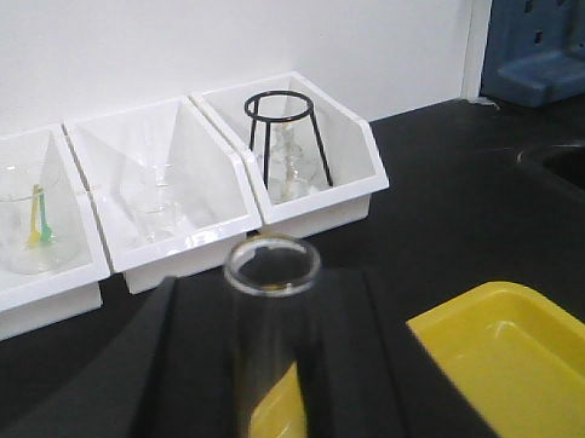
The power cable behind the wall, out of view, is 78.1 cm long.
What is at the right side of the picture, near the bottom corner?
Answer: It is a shallow yellow tray with rounded corners.
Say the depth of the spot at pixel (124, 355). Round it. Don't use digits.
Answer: nine centimetres
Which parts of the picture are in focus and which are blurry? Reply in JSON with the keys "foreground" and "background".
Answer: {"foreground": "blurry", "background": "fairly sharp"}
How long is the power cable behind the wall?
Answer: The power cable behind the wall is 78.1 cm long.
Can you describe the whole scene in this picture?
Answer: A dark work surface has a row of white open bins along the back, holding clear containers and a black wire-like frame. A yellow tray sits on the right, and a blurry dark gripper reaches in from the bottom. Behind the bins is a plain pale wall, with something blue in the upper corner.
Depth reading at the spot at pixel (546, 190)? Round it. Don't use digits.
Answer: seventy-six centimetres
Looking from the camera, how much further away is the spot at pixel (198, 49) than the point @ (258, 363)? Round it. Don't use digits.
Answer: sixty-three centimetres
